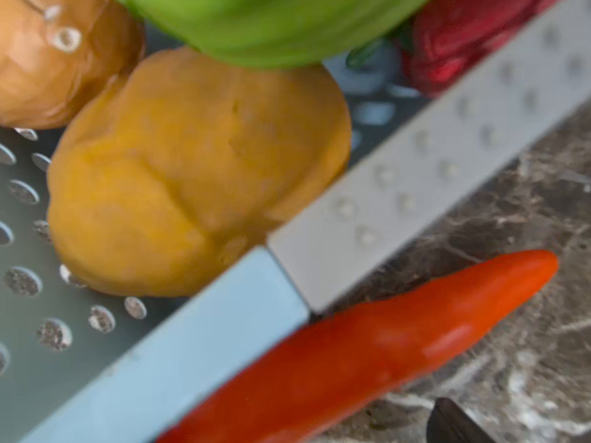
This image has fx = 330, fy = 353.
Q1. Please report the distance between the lens and the surface at column 496, row 390. [inches] Roughly is fine.
A1. 4

Q2. Is it more than 6 inches from the camera to the surface at column 85, row 99? Yes or no?
A2. no

Q3. Estimate depth: the surface at column 426, row 265. [inches] Roughly is fine.
A3. 5

Q4. which of the surface at column 7, row 211 and the surface at column 364, row 431 does the camera see from farther away
A4. surface at column 364, row 431

